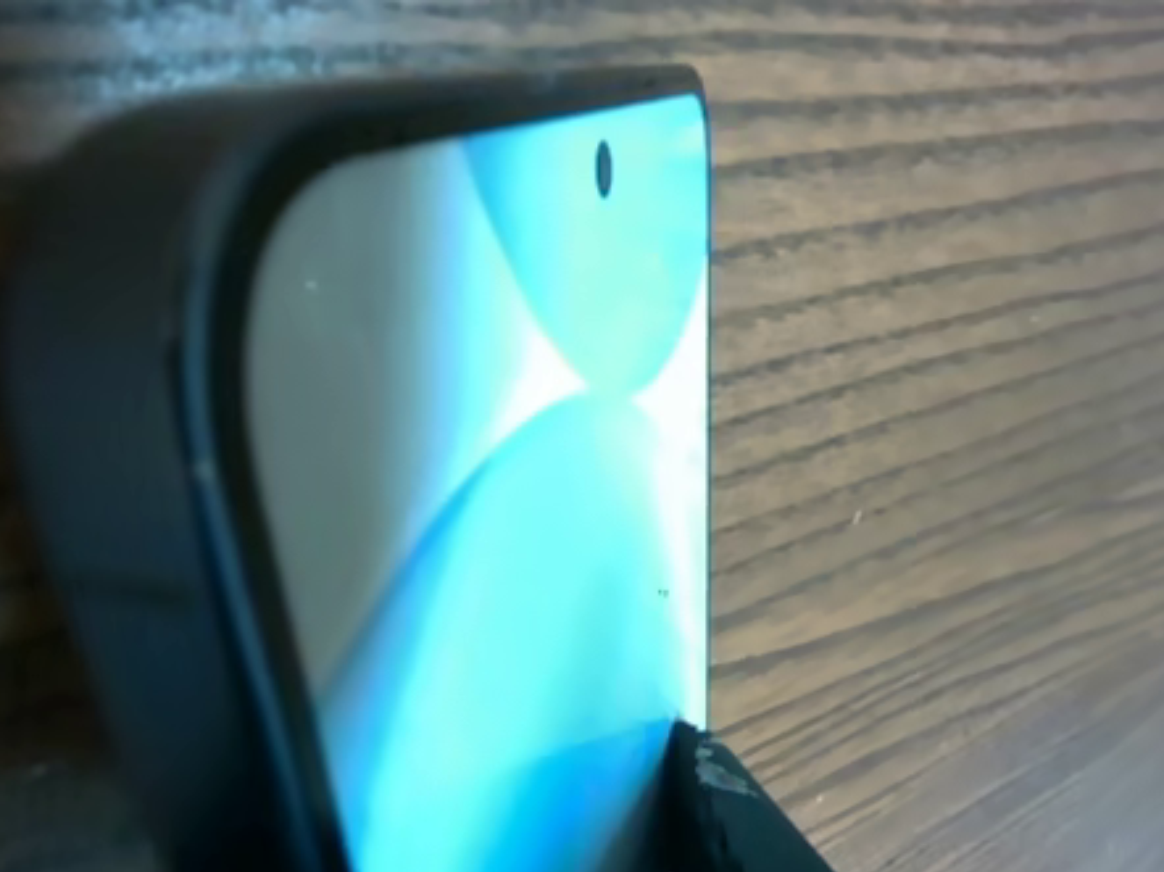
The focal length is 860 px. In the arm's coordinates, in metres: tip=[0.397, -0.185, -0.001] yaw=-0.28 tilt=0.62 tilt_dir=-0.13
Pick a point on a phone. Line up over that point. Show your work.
Phone: pixel (354, 327)
Spot straight below the gripper: (567, 778)
Error right in the image: about -0.024 m
Error up in the image: about 0.054 m
Image right, in the arm's axes = (cos(yaw), sin(yaw)) = (cos(-0.28), sin(-0.28)) = (0.961, -0.276)
Image up, in the arm's axes = (-sin(yaw), cos(yaw)) = (0.276, 0.961)
Move = error right * image right + error up * image up = -0.024 * (0.961, -0.276) + 0.054 * (0.276, 0.961) = (-0.008, 0.059) m
Goal = tip + move = (0.397, -0.185) + (-0.008, 0.059) = (0.389, -0.126) m
Distance to move = sqrt((-0.008)^2 + 0.059^2) = 0.060 m
Lined up before the move (within 0.02 m)? 0.060 >= 0.02, so no
